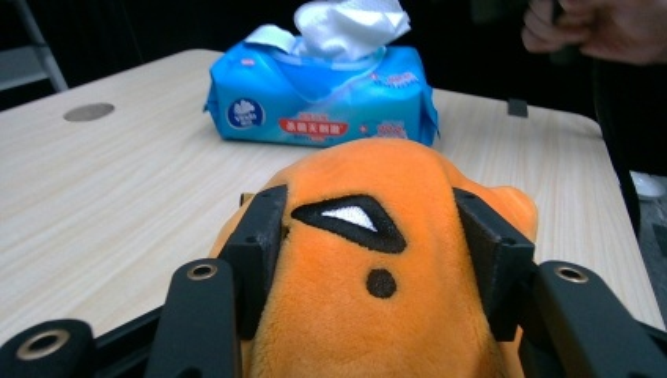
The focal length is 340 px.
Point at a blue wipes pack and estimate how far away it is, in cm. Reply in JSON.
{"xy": [288, 98], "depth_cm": 29.3}
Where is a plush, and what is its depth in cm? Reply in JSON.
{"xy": [373, 314], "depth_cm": 7.3}
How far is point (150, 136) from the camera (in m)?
0.337
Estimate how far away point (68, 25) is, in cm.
194.9
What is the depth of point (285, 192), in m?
0.095
